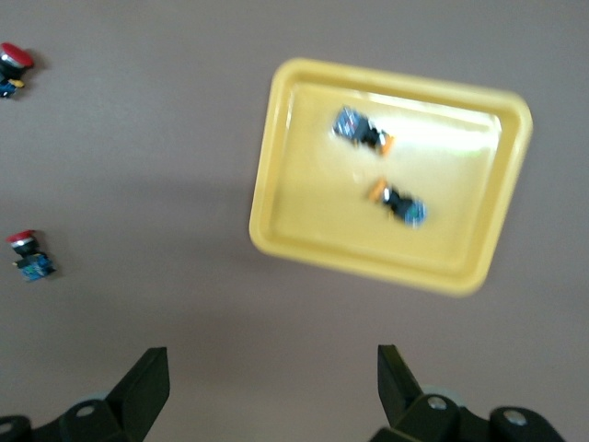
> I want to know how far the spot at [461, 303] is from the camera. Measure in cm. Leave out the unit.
51.3
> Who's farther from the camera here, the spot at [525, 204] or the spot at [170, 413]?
spot at [170, 413]
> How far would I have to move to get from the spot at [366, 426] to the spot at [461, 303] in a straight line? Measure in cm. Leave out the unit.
25.1
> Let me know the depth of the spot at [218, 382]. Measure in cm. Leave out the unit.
58.7
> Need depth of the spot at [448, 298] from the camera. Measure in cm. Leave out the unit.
51.5
